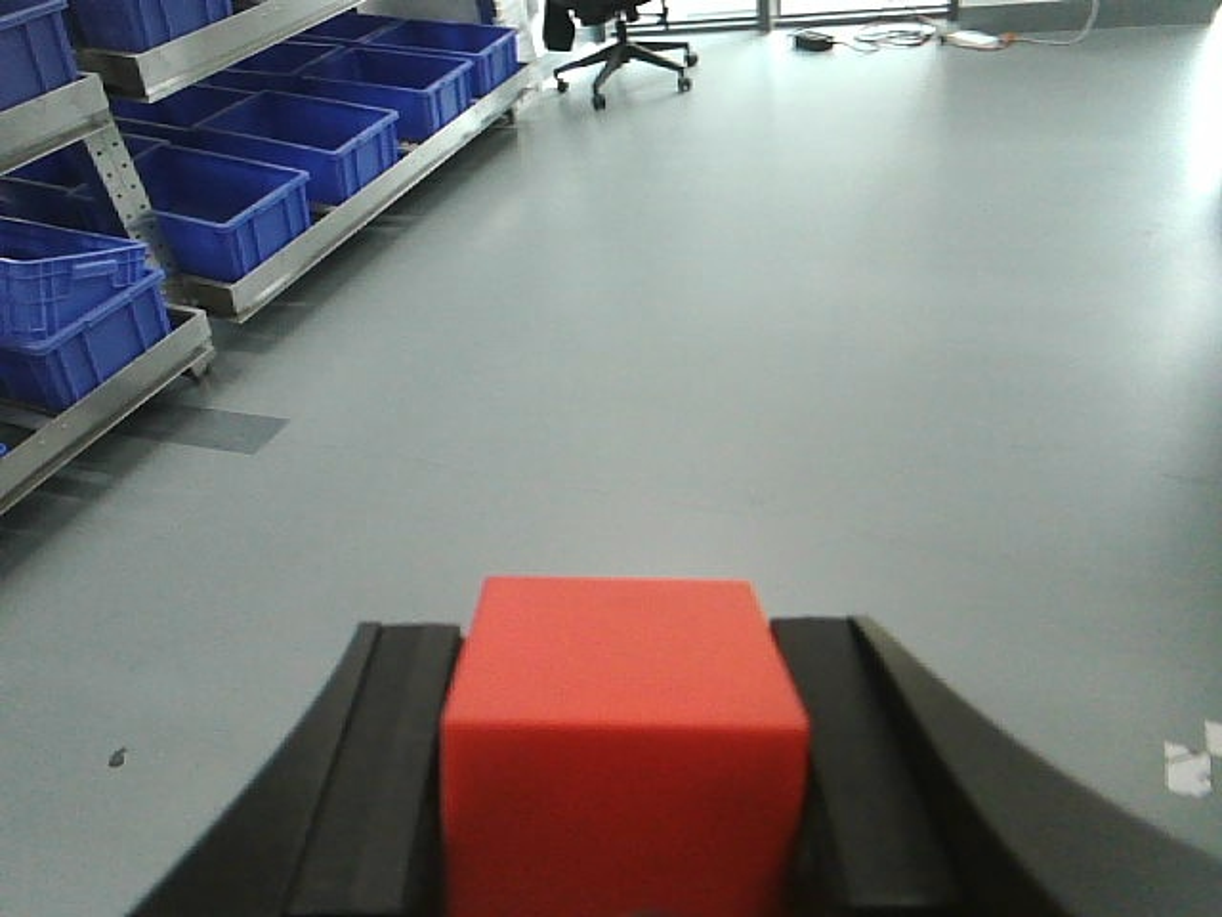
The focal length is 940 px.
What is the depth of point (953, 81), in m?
3.31
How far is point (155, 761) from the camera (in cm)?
141.6
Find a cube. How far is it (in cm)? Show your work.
Pixel: (625, 730)
Edge pixels: (442, 746), (806, 746)
Size in pixels = 806 − 442 = 364 px
Actual size ≈ 3.5 cm
Distance from the camera = focal length × actual size / size in pixels = 940 × 3.5 / 364 = 9.0 cm
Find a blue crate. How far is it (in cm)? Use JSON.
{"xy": [287, 123], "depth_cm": 288.9}
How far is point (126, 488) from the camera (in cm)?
203.5
